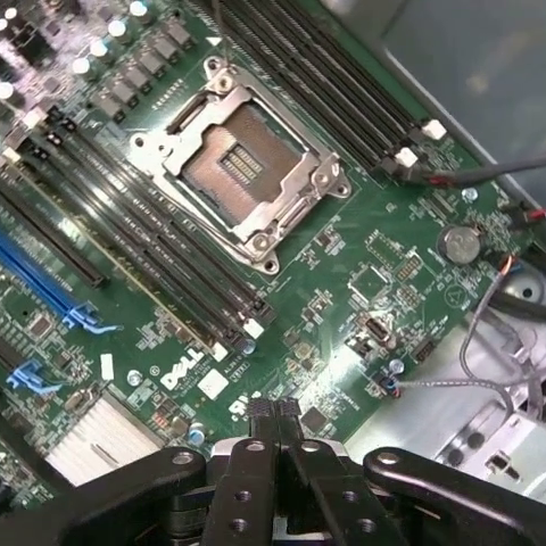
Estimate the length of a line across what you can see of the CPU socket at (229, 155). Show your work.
Physical size ≈ 8.5 cm
Edges: (180, 109), (299, 221)
Apparent size = √((299 − 180)² + (221 − 109)²) = 163 px
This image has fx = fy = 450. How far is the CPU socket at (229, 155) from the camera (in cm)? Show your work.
Distance = focal length × physical size / apparent size = 450 × 8.5 / 163 = 23.5 cm
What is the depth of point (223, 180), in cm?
23.6
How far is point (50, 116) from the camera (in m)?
0.22
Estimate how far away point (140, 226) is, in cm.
23.4
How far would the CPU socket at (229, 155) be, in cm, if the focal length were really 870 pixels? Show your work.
Distance = focal length × physical size / apparent size = 870 × 8.5 / 163 = 45.4 cm
